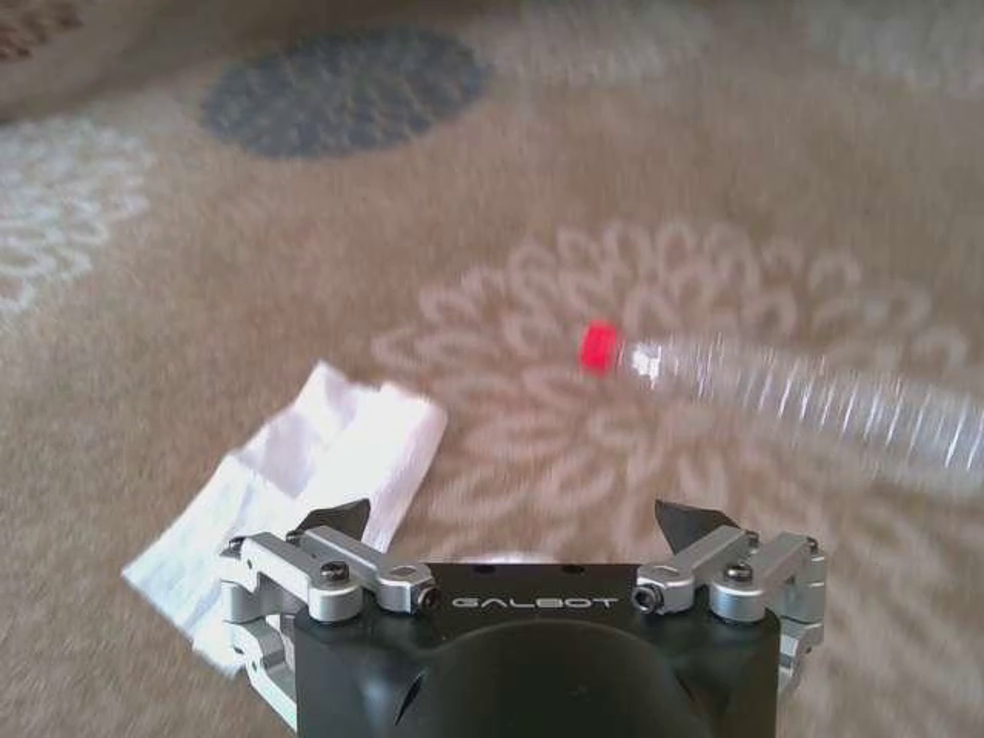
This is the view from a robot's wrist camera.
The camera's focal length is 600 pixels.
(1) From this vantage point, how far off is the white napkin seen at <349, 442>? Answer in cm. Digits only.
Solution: 38.2
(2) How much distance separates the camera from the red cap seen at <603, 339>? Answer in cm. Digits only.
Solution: 38.2
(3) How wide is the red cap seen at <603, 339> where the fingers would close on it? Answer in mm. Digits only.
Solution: 24
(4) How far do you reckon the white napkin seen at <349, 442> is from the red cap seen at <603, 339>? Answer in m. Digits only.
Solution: 0.174
